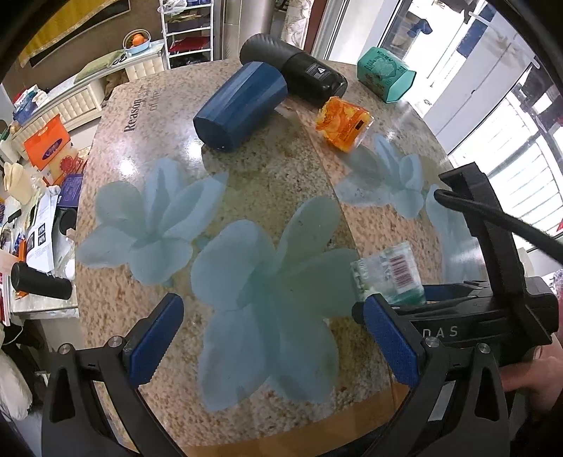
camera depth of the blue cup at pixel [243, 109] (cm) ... 20.4
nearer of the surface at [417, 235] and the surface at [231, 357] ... surface at [231, 357]
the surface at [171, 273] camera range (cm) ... 18.6
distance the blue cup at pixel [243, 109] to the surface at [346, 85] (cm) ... 17.6
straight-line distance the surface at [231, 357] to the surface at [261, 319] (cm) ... 4.6
